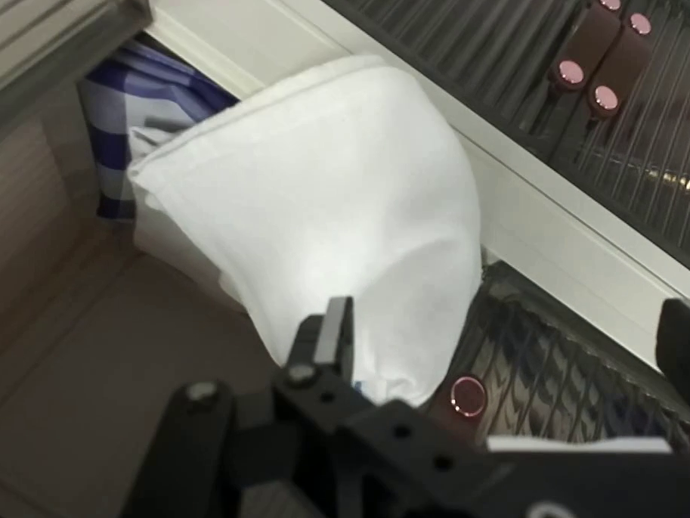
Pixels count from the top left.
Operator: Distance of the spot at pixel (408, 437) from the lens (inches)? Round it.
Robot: 4 in.
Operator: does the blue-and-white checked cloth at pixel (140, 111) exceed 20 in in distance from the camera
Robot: No.
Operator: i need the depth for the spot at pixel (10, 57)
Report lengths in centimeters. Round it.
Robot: 21 cm.
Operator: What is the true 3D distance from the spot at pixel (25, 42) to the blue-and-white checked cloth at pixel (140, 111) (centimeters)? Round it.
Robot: 8 cm.
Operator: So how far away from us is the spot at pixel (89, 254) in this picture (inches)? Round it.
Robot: 19 in.
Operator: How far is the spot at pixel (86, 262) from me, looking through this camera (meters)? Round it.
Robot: 0.48 m.
